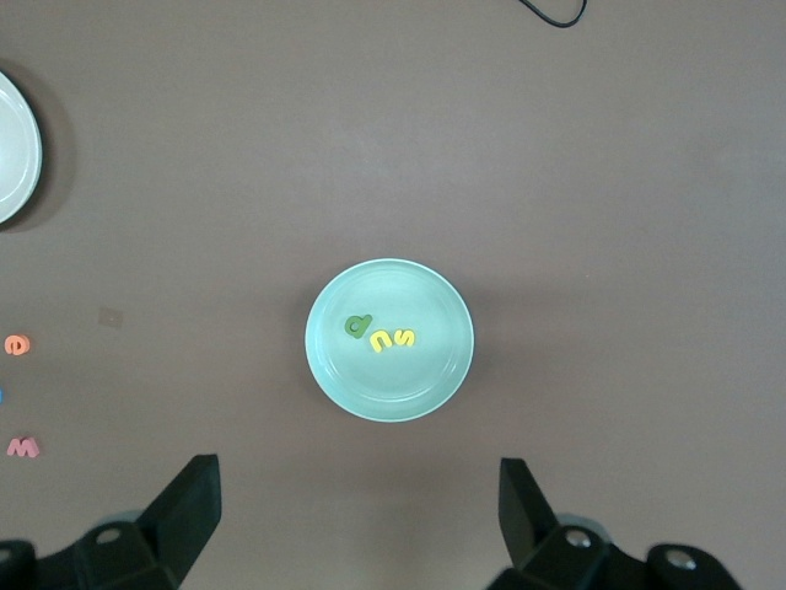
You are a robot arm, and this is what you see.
Which direction and how far sideways to align the fingertips with the blue plate near (388, 326) in cm?
right: 0.6
Determine the axial distance between the fingertips and the blue plate near (388, 326). Measure in cm.
41.5
